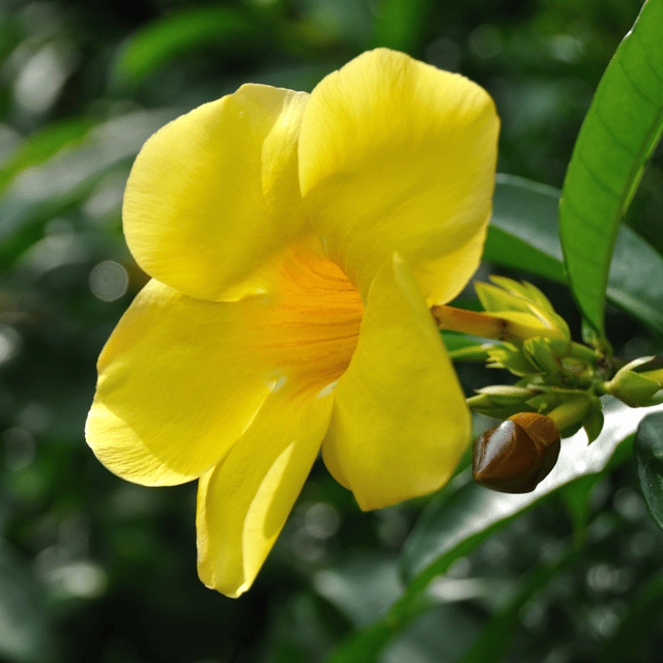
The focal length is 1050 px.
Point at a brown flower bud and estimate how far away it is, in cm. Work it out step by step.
Pixel: (516, 453)
Endpoints: (476, 481), (555, 427)
Apparent size = √((555 - 476)² + (481 - 427)²) = 96 px
True size ≈ 1.4 cm
Depth = focal length × true size / apparent size = 1050 × 1.4 / 96 = 15.3 cm
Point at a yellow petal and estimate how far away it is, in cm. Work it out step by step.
Pixel: (215, 365)
Endpoints: (91, 443), (350, 284)
Apparent size = √((350 - 91)² + (443 - 284)²) = 304 px
True size ≈ 5.2 cm
Depth = focal length × true size / apparent size = 1050 × 5.2 / 304 = 18.0 cm
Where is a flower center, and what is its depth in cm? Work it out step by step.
Pixel: (312, 320)
Endpoints: (311, 387), (312, 249)
Apparent size = √((312 - 311)² + (387 - 249)²) = 138 px
True size ≈ 2.5 cm
Depth = focal length × true size / apparent size = 1050 × 2.5 / 138 = 19.0 cm
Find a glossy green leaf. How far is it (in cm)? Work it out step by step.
Pixel: (499, 508)
Endpoints: (404, 561), (661, 406)
Apparent size = √((661 - 404)² + (561 - 406)²) = 300 px
True size ≈ 6.1 cm
Depth = focal length × true size / apparent size = 1050 × 6.1 / 300 = 21.4 cm
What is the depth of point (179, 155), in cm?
17.4
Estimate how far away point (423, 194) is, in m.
0.153
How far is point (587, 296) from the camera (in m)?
0.192
